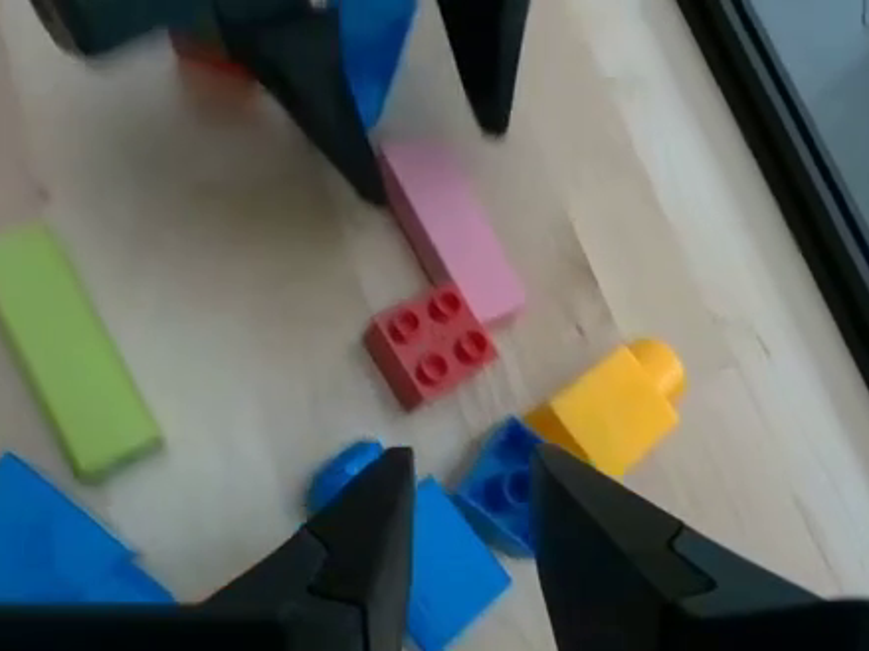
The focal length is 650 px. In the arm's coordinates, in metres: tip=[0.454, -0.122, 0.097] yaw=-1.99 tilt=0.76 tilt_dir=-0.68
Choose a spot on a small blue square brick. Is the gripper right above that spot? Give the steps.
Small blue square brick: pixel (462, 580)
Spot straight below the gripper: (363, 531)
Gap right in the image ≈ 0.022 m
Gap up in the image ≈ -0.015 m
Image right, in the arm's axes = (cos(yaw), sin(yaw)) = (cos(-1.99), sin(-1.99)) = (-0.407, -0.913)
Image up, in the arm's axes = (-sin(yaw), cos(yaw)) = (0.913, -0.407)
Move = gap right × image right + gap up × image up = 0.022 × (-0.407, -0.913) + (-0.015) × (0.913, -0.407) = (-0.023, -0.014) m
Target = tip + move = (0.454, -0.122) + (-0.023, -0.014) = (0.431, -0.136) m
Distance to move = √((-0.023)² + (-0.014)²) = 0.027 m
Lined up (within 0.02 m)? 0.027 ≥ 0.02, so no
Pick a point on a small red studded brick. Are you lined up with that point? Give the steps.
Small red studded brick: pixel (430, 347)
Spot straight below the gripper: (363, 531)
Gap right in the image ≈ 0.017 m
Gap up in the image ≈ 0.056 m
Image right, in the arm's axes = (cos(yaw), sin(yaw)) = (cos(-1.99), sin(-1.99)) = (-0.407, -0.913)
Image up, in the arm's axes = (-sin(yaw), cos(yaw)) = (0.913, -0.407)
Move = gap right × image right + gap up × image up = 0.017 × (-0.407, -0.913) + 0.056 × (0.913, -0.407) = (0.044, -0.038) m
Target = tip + move = (0.454, -0.122) + (0.044, -0.038) = (0.498, -0.160) m
Distance to move = √(0.044² + (-0.038)²) = 0.058 m
Lined up (within 0.02 m)? 0.058 ≥ 0.02, so no
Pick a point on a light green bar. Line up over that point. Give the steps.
Light green bar: pixel (26, 276)
Spot straight below the gripper: (363, 531)
Gap right in the image ≈ -0.102 m
Gap up in the image ≈ 0.064 m
Image right, in the arm's axes = (cos(yaw), sin(yaw)) = (cos(-1.99), sin(-1.99)) = (-0.407, -0.913)
Image up, in the arm's axes = (-sin(yaw), cos(yaw)) = (0.913, -0.407)
Move = gap right × image right + gap up × image up = -0.102 × (-0.407, -0.913) + 0.064 × (0.913, -0.407) = (0.100, 0.067) m
Target = tip + move = (0.454, -0.122) + (0.100, 0.067) = (0.554, -0.055) m
Distance to move = √(0.100² + 0.067²) = 0.120 m
Lined up to begin with (within 0.02 m)? 0.120 ≥ 0.02, so no
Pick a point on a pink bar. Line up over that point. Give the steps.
Pink bar: pixel (438, 210)
Spot straight below the gripper: (363, 531)
Gap right in the image ≈ 0.020 m
Gap up in the image ≈ 0.107 m
Image right, in the arm's axes = (cos(yaw), sin(yaw)) = (cos(-1.99), sin(-1.99)) = (-0.407, -0.913)
Image up, in the arm's axes = (-sin(yaw), cos(yaw)) = (0.913, -0.407)
Move = gap right × image right + gap up × image up = 0.020 × (-0.407, -0.913) + 0.107 × (0.913, -0.407) = (0.090, -0.062) m
Target = tip + move = (0.454, -0.122) + (0.090, -0.062) = (0.544, -0.184) m
Distance to move = √(0.090² + (-0.062)²) = 0.109 m
Lined up to begin with (within 0.02 m)? 0.109 ≥ 0.02, so no
